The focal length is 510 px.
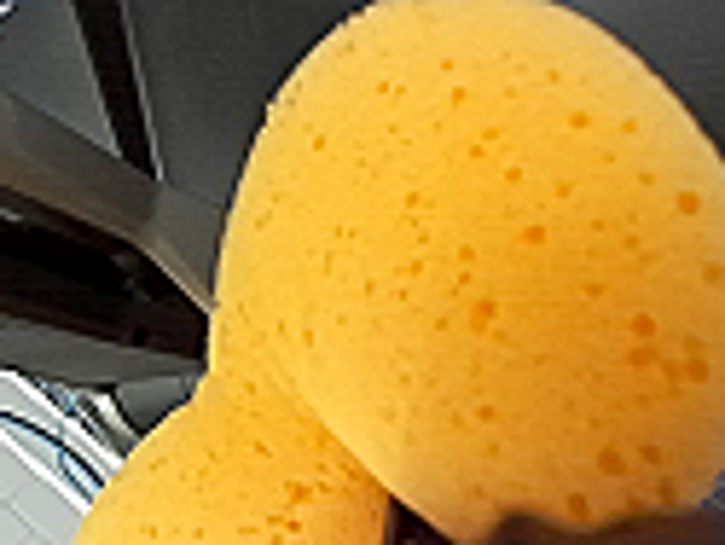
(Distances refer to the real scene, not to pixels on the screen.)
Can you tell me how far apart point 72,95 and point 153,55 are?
0.074 meters

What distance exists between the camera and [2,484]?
0.898 meters

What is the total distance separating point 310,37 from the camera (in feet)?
1.141

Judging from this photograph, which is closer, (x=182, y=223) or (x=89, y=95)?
(x=182, y=223)

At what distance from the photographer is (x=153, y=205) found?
0.228 m

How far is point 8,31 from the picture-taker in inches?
16.50

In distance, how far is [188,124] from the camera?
1.343 feet

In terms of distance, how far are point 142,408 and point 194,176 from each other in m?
0.189

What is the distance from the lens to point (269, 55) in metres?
0.365

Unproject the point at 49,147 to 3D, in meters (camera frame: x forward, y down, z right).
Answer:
(0.197, -0.049, -0.123)

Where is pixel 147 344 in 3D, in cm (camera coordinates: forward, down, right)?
(22.1, 3.2, -9.4)

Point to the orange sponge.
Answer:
(495, 263)

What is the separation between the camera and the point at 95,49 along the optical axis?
0.398m

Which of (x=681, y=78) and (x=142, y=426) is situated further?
(x=142, y=426)

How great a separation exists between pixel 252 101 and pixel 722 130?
0.296 meters

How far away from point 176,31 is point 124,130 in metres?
0.089

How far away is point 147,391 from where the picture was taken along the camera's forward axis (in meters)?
0.324

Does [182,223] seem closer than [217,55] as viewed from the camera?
Yes
